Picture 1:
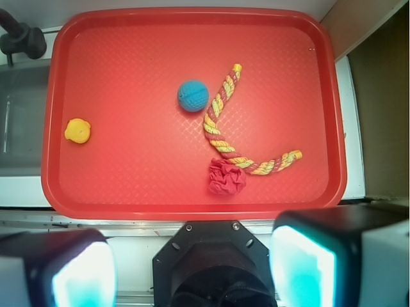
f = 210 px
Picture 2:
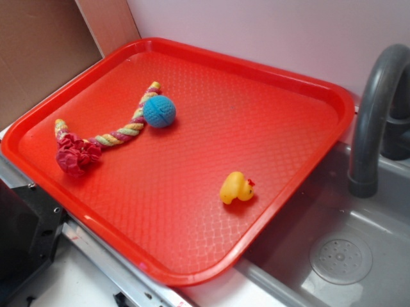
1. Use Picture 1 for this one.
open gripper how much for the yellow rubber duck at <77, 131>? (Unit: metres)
0.030 meters
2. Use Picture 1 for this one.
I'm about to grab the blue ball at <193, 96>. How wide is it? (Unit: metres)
0.039 meters
